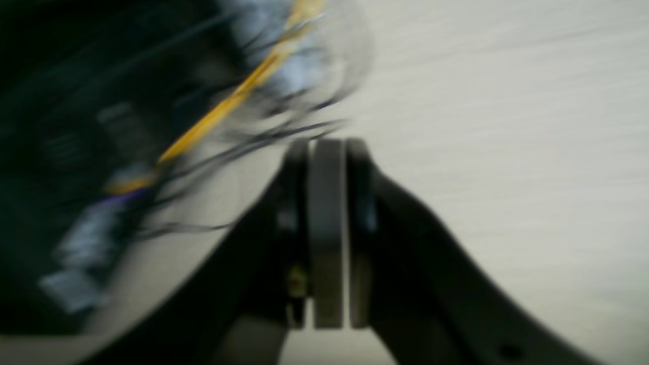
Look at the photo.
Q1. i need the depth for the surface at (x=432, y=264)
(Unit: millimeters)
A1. It's roughly 72 millimeters from the lens.

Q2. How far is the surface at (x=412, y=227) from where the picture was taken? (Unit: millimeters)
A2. The camera is 81 millimeters from the surface at (x=412, y=227).

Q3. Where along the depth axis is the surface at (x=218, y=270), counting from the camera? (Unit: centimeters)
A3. 7.4 centimeters from the camera.

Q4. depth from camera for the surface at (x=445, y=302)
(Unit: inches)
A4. The surface at (x=445, y=302) sits about 2.5 inches away.

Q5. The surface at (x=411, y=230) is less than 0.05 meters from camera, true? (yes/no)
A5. No.

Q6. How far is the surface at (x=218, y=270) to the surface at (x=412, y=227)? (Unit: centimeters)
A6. Close to 3.5 centimeters.

